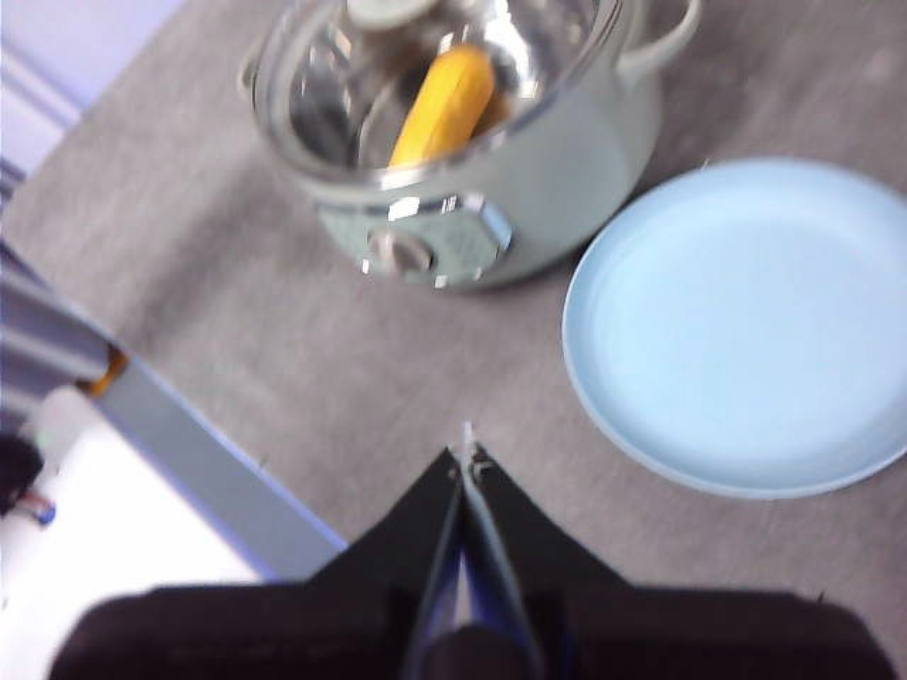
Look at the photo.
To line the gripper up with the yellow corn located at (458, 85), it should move zero centimetres to the left and seven centimetres up.
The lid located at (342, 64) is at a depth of forty-six centimetres.
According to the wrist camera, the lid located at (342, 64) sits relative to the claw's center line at nine centimetres up.
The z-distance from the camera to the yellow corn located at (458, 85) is forty-two centimetres.
